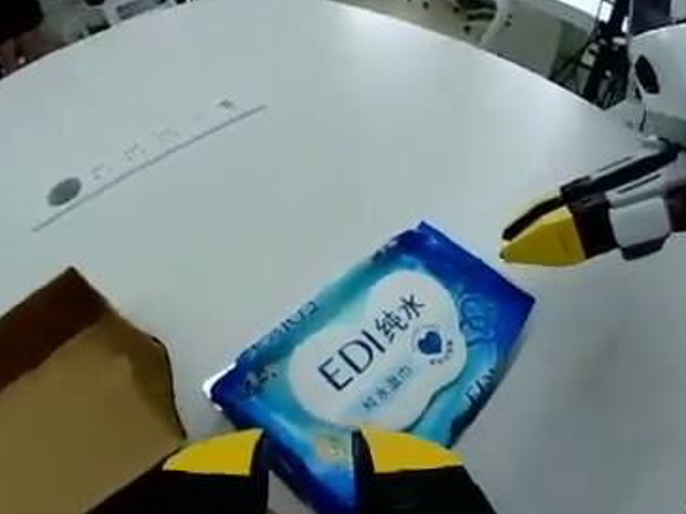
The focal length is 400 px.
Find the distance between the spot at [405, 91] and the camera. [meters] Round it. ~0.48 meters
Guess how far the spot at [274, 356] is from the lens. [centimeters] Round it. ~21 centimeters
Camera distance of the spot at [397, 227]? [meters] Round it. ~0.32 meters
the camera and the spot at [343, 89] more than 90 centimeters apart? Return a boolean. False
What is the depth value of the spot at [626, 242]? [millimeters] ~152 millimeters
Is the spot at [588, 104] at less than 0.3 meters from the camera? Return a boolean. False
